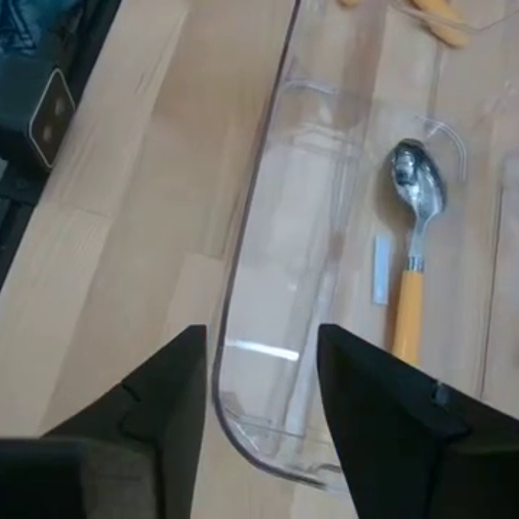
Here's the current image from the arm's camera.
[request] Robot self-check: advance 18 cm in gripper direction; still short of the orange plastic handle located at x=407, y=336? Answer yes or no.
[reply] no
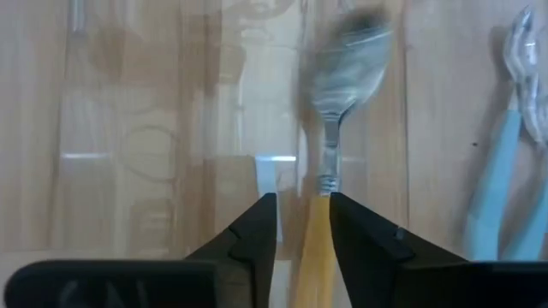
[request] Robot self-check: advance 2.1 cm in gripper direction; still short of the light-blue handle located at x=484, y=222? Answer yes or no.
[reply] yes
